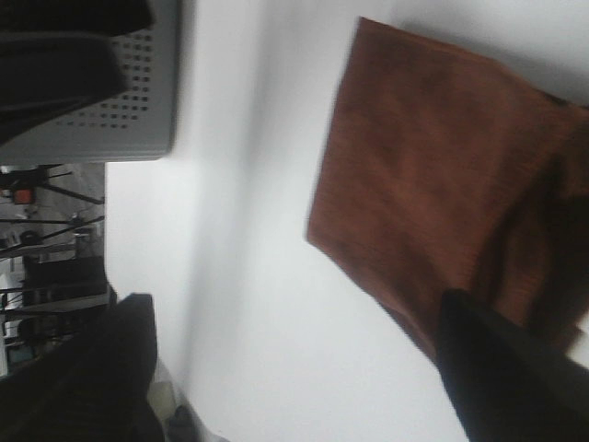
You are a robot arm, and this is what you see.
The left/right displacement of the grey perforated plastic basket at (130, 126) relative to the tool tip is six inches to the left.
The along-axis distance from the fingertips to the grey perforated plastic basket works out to fourteen inches.
